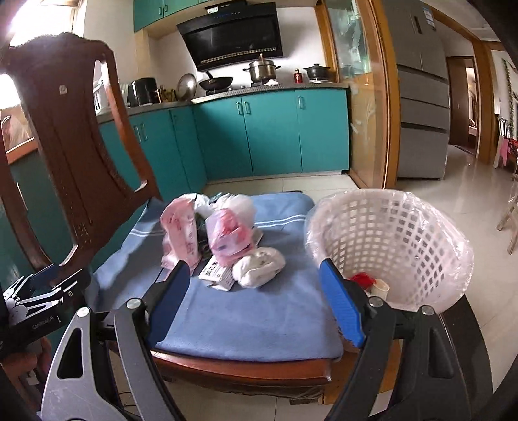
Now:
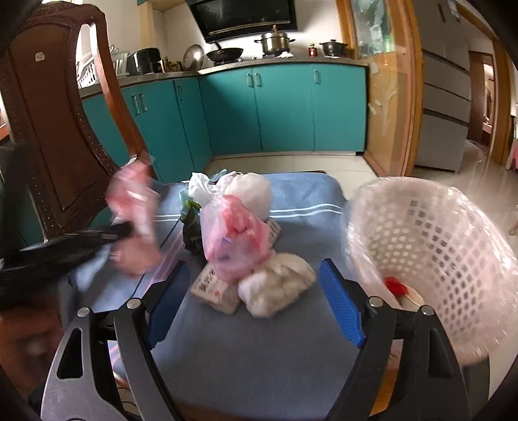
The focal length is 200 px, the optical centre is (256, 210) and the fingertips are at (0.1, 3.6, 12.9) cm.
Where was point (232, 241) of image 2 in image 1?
[227, 235]
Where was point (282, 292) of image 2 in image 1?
[262, 270]
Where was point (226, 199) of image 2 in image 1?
[222, 210]
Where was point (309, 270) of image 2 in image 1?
[281, 256]
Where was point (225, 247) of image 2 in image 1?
[223, 240]
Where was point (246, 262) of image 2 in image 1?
[237, 250]
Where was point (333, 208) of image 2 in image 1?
[303, 217]
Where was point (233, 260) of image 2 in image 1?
[228, 248]
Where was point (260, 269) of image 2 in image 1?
[246, 255]
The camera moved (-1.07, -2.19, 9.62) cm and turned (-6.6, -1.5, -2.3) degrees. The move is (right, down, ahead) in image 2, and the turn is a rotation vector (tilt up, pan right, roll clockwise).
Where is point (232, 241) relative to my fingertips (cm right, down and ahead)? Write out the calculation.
Same point in image 1: (227, 235)
Lens distortion: small
Without the rotation = (227, 235) rotated by (6.6, 1.5, 2.3) degrees = (232, 211)
Shift in y = 211 - 241 = -30 px
Pixels from centre = 211 - 210 = 1 px
Depth = (focal length · move down - pixels from centre · move ahead) / shift = (200 · (-2.19) - 1 · 9.62) / (-30) = (-438 - 9.62) / (-30) = -447.62 / (-30) = 14.9 cm
Right of the camera = (x - centre x) · depth / focal length = (232 - 256) · 14.9 / 200 = -1.8 cm
Down from the camera = (y - centre y) · depth / focal length = (241 - 210) · 14.9 / 200 = 2.3 cm
Offset = (right, down, depth) - fingertips = (-1.8, 2.3, 14.9) - (0.1, 3.6, 12.9) = (-1.9, -1.3, 2.0) cm
Between the fingers? no
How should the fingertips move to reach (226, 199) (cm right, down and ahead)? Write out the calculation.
Same point in image 1: (222, 210)
Lens distortion: small
Without the rotation = (222, 210) rotated by (6.6, 1.5, 2.3) degrees = (228, 186)
Shift in y = 186 - 199 = -13 px
Pixels from centre = 186 - 210 = -24 px
Depth = (focal length · move down - pixels from centre · move ahead) / shift = (200 · (-2.19) - (-24) · 9.62) / (-13) = (-438 - (-230.88)) / (-13) = -207.12 / (-13) = 15.9 cm
Right of the camera = (x - centre x) · depth / focal length = (226 - 256) · 15.9 / 200 = -2.4 cm
Down from the camera = (y - centre y) · depth / focal length = (199 - 210) · 15.9 / 200 = -0.9 cm
Offset = (right, down, depth) - fingertips = (-2.4, -0.9, 15.9) - (0.1, 3.6, 12.9) = (-2.5, -4.5, 3.0) cm
Between the fingers? no
